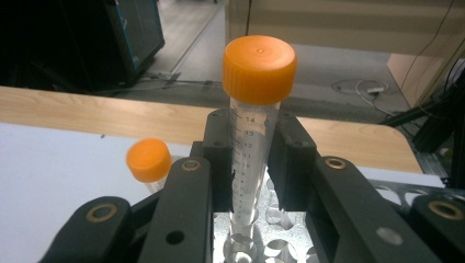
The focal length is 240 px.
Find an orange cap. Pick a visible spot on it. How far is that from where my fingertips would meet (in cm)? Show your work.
Where the fingertips would meet: pixel (250, 149), depth ≈ 11.2 cm
Orange cap: pixel (259, 57), depth ≈ 5.9 cm
Forward = object depth − fingertip depth = 5.9 − 11.2 = -5.3 cm
Right of the fingertips ≈ -0.2 cm
Down from the fingertips ≈ -2.7 cm
Straight-line distance = √(forward² + right² + down²) = √((-5.3)² + (-0.2)² + (-2.7)²) = 6.0 cm
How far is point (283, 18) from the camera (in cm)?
120.8
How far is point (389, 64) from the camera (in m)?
1.81
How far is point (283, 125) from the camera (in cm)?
8.9
